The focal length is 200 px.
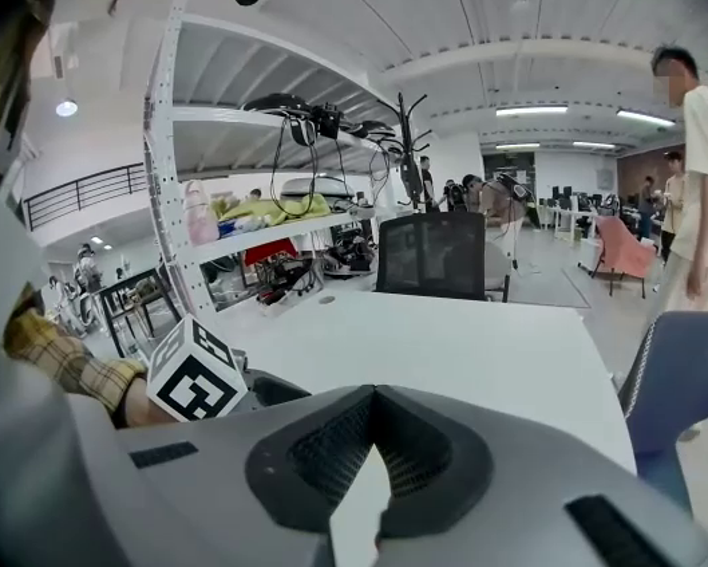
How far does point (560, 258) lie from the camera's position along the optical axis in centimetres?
240.2

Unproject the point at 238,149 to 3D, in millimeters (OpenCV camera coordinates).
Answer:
(-544, -617, 790)

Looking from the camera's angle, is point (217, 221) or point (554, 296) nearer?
point (217, 221)

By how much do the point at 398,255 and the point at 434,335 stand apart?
1.856ft

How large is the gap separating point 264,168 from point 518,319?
4.988 feet

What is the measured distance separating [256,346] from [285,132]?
0.81m

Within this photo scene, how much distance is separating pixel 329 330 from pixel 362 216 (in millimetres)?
707

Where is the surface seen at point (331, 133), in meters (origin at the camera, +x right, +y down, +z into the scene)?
(-0.106, -0.626, 0.742)

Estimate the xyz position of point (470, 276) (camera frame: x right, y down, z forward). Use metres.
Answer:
(0.460, -0.028, 0.726)

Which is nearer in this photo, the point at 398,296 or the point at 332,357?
the point at 332,357

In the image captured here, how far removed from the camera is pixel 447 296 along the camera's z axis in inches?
30.65

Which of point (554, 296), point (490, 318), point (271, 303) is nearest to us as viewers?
point (490, 318)

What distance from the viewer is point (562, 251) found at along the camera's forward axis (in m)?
2.62

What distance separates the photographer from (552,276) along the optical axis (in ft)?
6.41

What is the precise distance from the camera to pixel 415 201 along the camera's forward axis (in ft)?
3.98

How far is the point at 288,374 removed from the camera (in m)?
0.38

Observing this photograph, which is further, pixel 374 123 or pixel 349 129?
pixel 374 123

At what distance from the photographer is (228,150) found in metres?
0.77

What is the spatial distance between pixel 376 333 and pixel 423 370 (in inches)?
6.15

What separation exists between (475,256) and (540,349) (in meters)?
0.52

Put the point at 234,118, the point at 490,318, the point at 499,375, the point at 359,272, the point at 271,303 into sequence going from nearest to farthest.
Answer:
the point at 499,375
the point at 490,318
the point at 234,118
the point at 271,303
the point at 359,272

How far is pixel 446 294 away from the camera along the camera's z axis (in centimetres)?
78.3

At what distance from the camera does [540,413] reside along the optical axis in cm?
17.8
